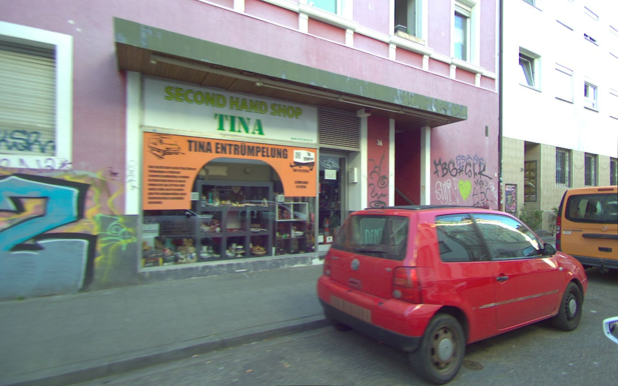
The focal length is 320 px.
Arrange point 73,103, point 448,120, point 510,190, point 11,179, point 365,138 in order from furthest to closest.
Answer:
point 510,190, point 448,120, point 365,138, point 73,103, point 11,179

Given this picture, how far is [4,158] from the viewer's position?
13.6 feet

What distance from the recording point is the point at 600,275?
20.9ft

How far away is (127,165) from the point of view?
191 inches

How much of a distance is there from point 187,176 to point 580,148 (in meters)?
15.5

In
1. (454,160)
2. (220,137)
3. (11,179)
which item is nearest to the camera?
(11,179)

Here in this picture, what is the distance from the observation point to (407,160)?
28.4ft

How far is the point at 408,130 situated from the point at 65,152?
747 centimetres

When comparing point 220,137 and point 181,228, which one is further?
point 181,228

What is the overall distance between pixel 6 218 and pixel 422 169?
805cm

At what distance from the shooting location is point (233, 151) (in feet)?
18.8

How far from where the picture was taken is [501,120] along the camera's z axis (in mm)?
10218

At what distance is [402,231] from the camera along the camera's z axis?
2.89 m

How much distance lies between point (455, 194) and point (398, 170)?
1707 millimetres

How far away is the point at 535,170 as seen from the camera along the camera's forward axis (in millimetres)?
11394

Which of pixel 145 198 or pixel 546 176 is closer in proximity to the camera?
pixel 145 198

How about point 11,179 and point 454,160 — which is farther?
point 454,160

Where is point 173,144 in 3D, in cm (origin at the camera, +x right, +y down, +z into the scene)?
(-228, -81, 525)

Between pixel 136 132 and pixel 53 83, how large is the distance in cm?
115

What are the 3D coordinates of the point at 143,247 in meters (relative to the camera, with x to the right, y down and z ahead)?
(-2.68, 0.80, 5.06)

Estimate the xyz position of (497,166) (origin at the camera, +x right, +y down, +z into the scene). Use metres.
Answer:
(5.80, -0.86, 9.87)

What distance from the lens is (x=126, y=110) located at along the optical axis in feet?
15.9

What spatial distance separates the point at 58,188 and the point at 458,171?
8.94 metres
